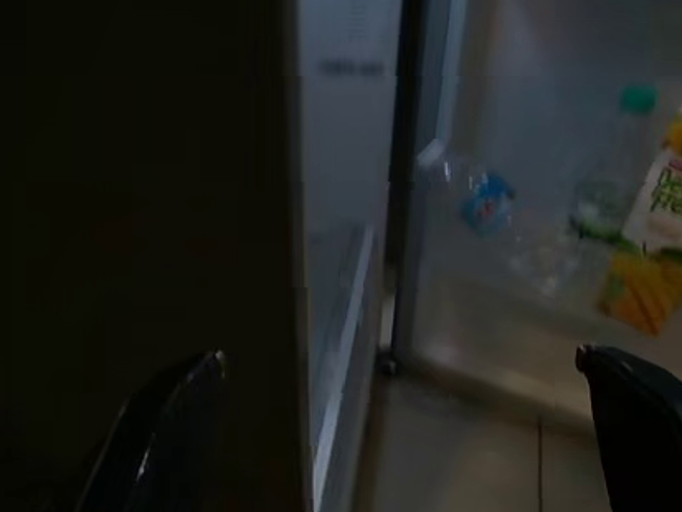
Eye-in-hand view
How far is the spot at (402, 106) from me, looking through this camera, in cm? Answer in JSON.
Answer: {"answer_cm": 72.0}
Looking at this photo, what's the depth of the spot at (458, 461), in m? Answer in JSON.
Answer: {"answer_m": 0.928}
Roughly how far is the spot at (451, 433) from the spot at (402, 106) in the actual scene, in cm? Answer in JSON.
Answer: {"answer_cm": 49.2}
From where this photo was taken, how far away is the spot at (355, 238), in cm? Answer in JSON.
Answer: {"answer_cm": 82.3}
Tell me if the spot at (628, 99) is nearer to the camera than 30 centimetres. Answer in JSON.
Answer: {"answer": false}
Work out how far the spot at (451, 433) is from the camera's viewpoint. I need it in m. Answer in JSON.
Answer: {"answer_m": 0.960}
